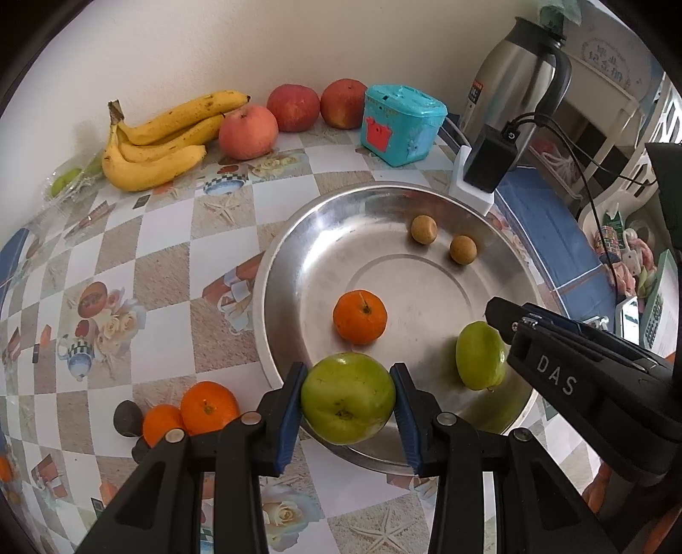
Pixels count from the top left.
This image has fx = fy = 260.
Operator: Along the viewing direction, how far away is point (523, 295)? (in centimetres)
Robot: It's 19.8 cm away.
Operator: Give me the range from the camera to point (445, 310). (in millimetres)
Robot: 210 mm, roughly.
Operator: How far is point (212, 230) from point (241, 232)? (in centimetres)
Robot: ~3.1 cm
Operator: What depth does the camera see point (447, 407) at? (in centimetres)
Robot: 17.4 cm.
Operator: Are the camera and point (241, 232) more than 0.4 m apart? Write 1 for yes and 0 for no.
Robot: 0
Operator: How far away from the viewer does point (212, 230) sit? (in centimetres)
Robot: 21.9 cm from the camera.
